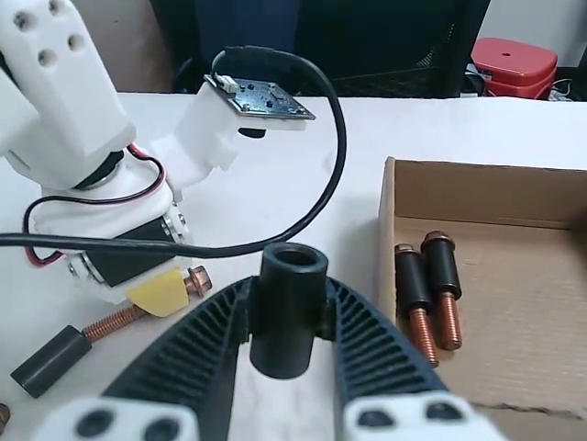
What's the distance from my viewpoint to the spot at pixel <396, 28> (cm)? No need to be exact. Close to 66 centimetres.
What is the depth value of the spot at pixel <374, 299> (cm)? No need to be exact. Somewhere near 26 centimetres.
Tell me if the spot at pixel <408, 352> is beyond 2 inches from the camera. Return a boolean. true
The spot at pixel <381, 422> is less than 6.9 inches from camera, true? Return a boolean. true
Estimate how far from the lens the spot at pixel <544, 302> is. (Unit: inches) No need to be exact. 10 inches or so.
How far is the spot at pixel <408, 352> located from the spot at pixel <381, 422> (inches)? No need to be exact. Best guess: 1 inch.
